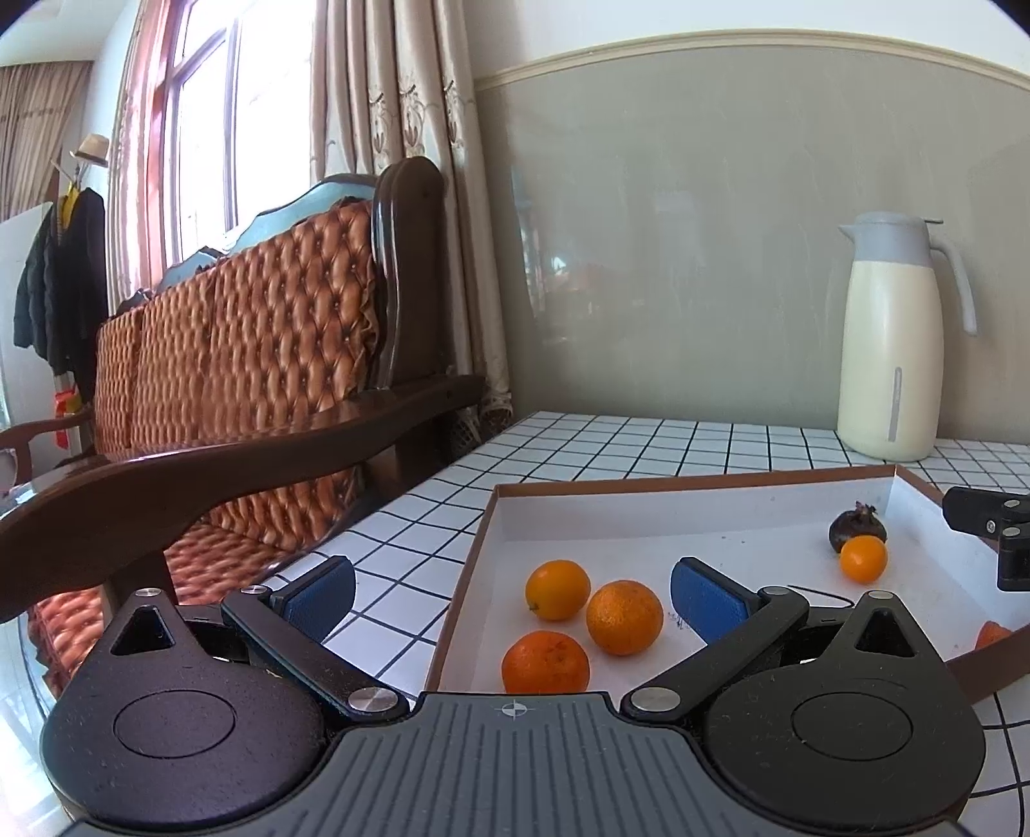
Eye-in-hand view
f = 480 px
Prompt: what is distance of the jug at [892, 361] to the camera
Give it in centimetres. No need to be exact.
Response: around 40 cm

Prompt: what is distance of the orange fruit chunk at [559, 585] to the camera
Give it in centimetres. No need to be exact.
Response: around 26 cm

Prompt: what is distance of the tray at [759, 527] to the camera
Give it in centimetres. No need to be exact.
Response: around 33 cm

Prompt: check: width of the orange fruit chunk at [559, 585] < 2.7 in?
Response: yes

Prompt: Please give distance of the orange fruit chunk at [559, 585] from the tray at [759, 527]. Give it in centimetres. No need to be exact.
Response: around 18 cm

